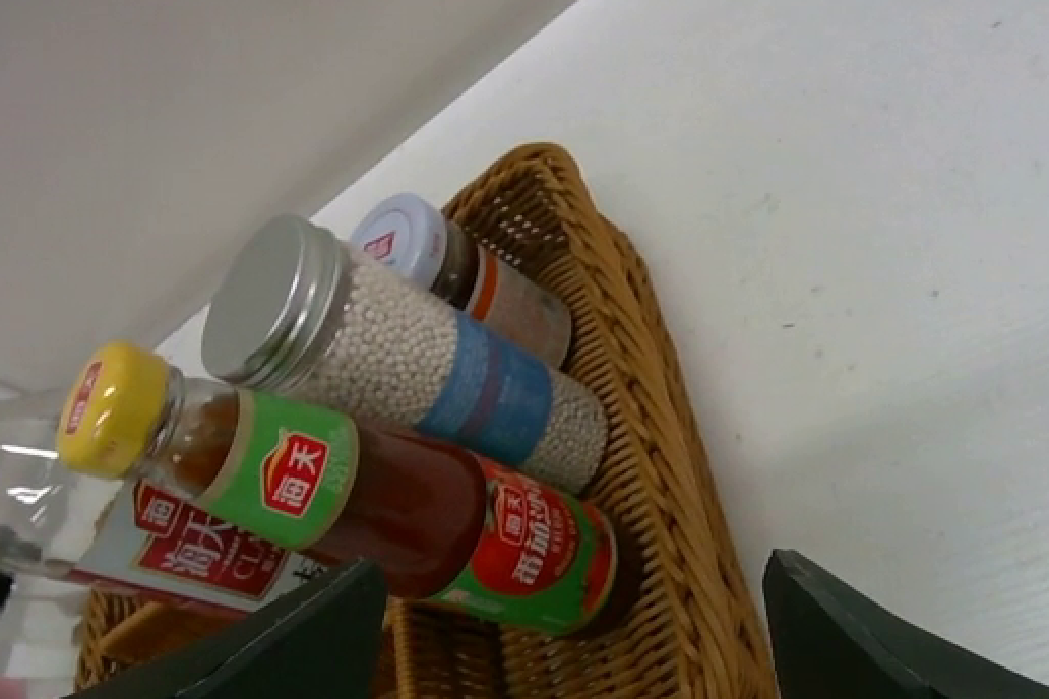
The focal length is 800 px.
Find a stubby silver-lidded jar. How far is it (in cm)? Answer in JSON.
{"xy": [318, 324], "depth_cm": 24.0}
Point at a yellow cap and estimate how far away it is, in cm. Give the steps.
Position in the image: (110, 419)
Edge pixels: (88, 473), (139, 347)
Span in the image = √((139 − 88)² + (473 − 347)²) = 136 px
Actual span ≈ 3.2 cm
Depth = focal length × actual span ÷ span in the image = 800 × 3.2 ÷ 136 = 18.8 cm
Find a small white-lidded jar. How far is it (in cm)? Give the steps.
Position in the image: (407, 236)
Edge pixels: (372, 211), (570, 343)
Span in the image = √((570 − 372)² + (343 − 211)²) = 238 px
Actual span ≈ 10.2 cm
Depth = focal length × actual span ÷ span in the image = 800 × 10.2 ÷ 238 = 34.3 cm
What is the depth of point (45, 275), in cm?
71.4
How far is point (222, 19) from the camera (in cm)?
52.8
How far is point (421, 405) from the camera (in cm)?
27.2
